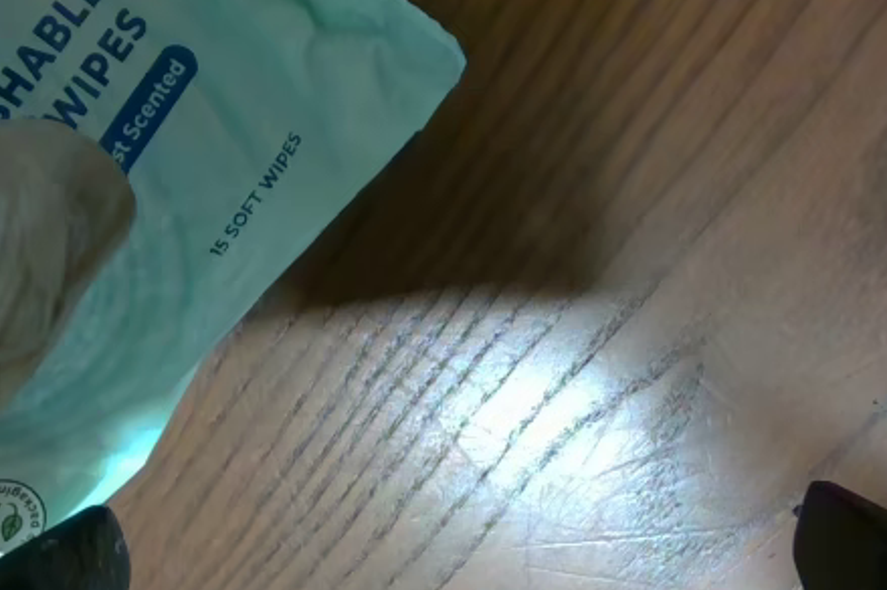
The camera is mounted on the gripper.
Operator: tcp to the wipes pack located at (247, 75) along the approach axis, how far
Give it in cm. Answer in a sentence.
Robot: For the fingertips to be even with the wipes pack located at (247, 75), the arm must advance 2.6 cm.
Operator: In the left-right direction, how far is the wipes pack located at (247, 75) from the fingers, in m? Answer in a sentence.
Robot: Relative to the jaws, the side-to-side position of the wipes pack located at (247, 75) is 0.028 m left.
